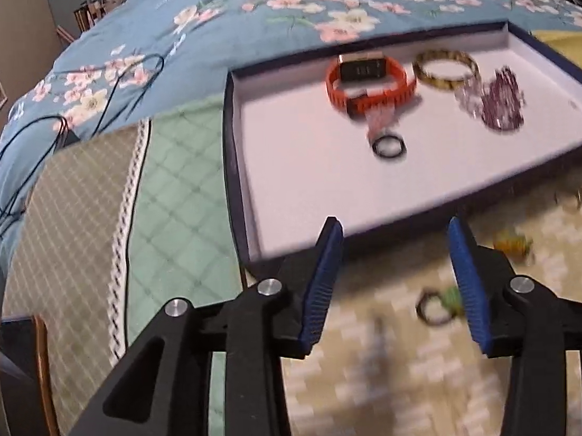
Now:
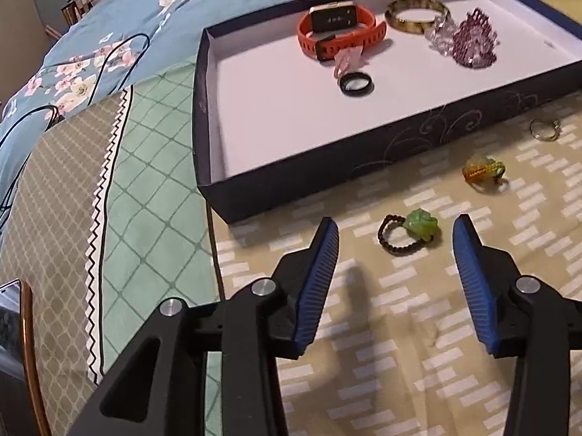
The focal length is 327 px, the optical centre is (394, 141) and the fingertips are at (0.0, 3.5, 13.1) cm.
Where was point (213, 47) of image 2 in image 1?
[238, 91]
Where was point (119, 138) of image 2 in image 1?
[138, 178]
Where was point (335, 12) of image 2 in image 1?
[364, 63]
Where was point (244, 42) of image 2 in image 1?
[269, 86]
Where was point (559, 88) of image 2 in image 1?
out of view
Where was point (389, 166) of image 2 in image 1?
[423, 237]
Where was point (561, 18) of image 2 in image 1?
out of view
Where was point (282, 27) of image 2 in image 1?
[309, 74]
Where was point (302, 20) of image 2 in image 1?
[331, 70]
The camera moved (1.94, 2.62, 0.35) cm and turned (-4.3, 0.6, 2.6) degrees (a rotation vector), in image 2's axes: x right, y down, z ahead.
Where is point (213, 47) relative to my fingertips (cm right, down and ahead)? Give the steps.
In image 1: (238, 91)
Lens distortion: too large to triangulate
Estimated depth: about 24.8 cm
Right of the camera: about -16.1 cm
Down from the camera: about -8.3 cm
From the fingertips = (right, down, depth) - fingertips = (-16.1, -8.3, 24.8) - (0.0, 3.5, 13.1) = (-16.1, -11.8, 11.7) cm
Between the fingers? no
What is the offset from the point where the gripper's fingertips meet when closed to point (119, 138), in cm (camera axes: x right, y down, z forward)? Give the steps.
In image 1: (138, 178)
Lens distortion: too large to triangulate
Estimated depth: about 19.1 cm
Right of the camera: about -22.1 cm
Down from the camera: about -0.2 cm
From the fingertips = (right, down, depth) - fingertips = (-22.1, -0.2, 19.1) - (0.0, 3.5, 13.1) = (-22.1, -3.7, 6.0) cm
Between the fingers? no
